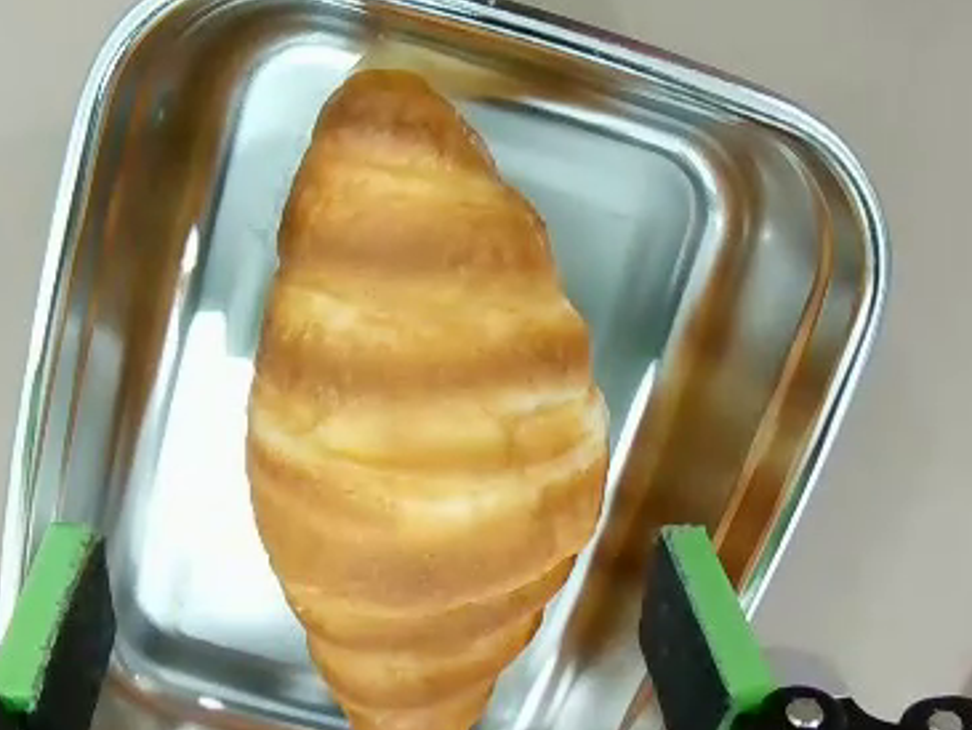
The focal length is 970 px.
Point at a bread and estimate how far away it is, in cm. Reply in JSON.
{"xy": [424, 400], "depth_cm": 15.9}
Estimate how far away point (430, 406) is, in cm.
15.9
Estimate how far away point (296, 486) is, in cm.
16.2
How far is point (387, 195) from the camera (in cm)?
15.9
